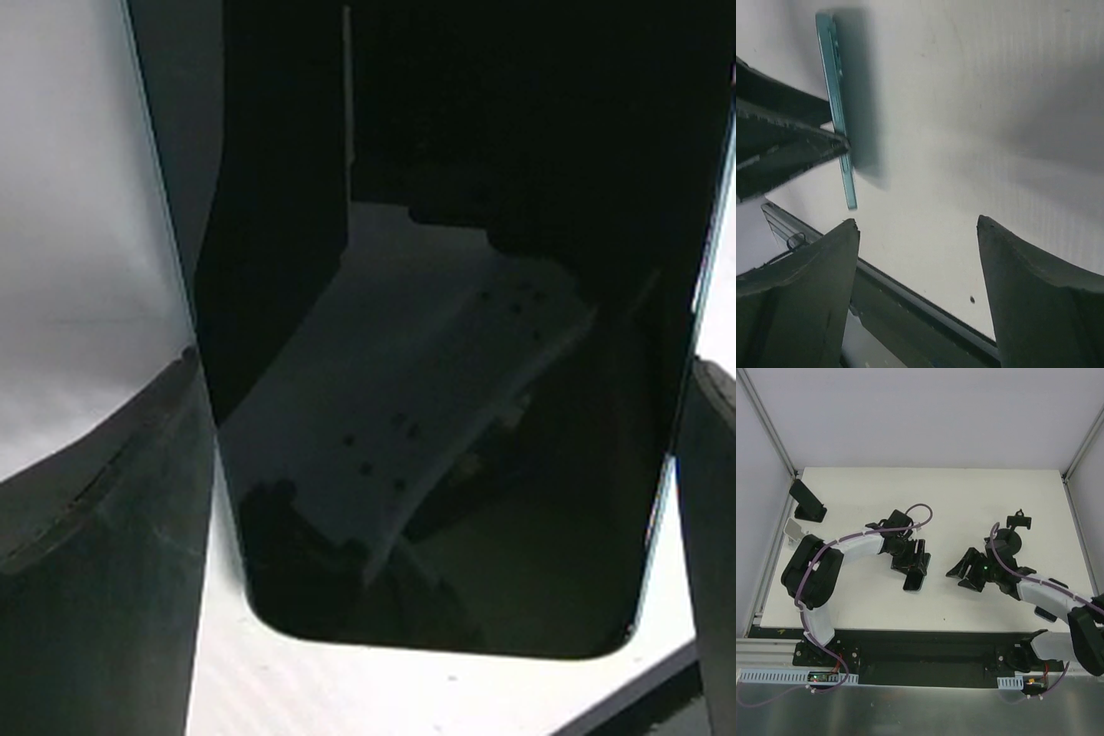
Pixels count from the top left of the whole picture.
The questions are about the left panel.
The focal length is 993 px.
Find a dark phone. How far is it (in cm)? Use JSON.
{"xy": [447, 153], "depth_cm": 11.6}
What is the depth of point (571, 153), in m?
0.116
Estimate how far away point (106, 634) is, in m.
0.092
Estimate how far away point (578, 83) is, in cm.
11.1
